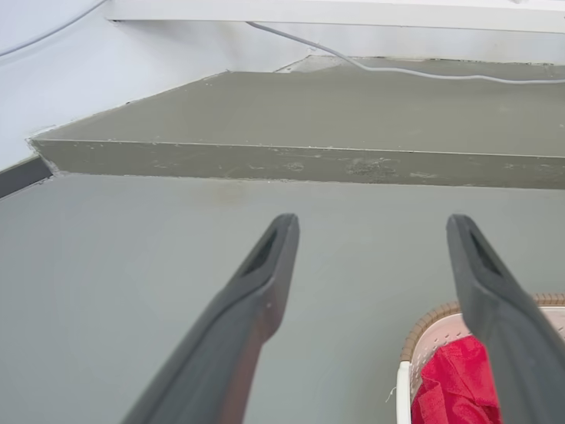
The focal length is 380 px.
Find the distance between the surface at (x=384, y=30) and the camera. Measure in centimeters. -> 82.0 cm
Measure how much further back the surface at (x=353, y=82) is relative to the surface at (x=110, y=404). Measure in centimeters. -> 27.4 cm
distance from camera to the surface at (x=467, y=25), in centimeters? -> 54.3 cm
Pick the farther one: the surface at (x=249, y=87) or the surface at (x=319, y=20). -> the surface at (x=249, y=87)
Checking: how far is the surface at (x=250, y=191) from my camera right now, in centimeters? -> 68.5 cm
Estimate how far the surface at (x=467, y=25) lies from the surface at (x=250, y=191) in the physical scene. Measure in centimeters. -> 45.3 cm
